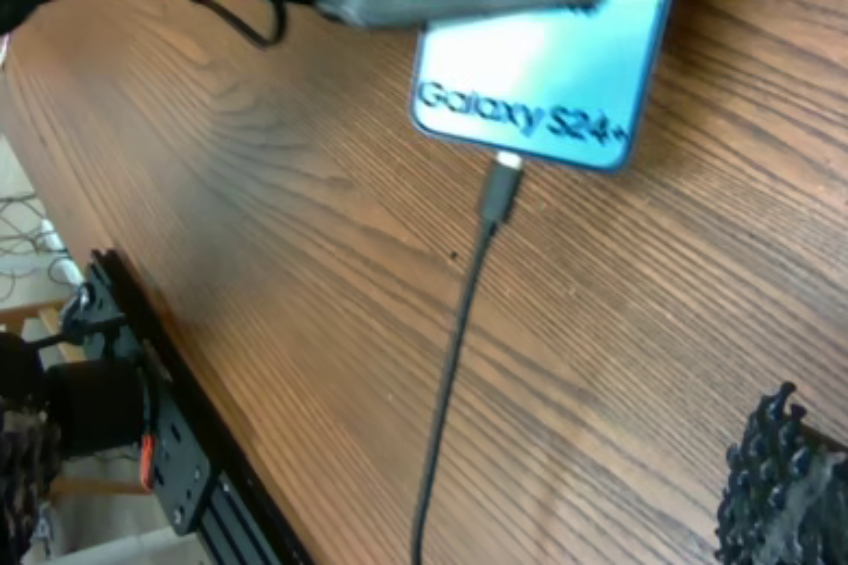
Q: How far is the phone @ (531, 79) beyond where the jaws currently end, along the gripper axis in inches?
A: 6.0 inches
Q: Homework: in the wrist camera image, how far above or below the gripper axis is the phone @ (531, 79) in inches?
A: up 0.3 inches
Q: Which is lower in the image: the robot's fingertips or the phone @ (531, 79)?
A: the robot's fingertips
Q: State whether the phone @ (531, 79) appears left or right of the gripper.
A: right
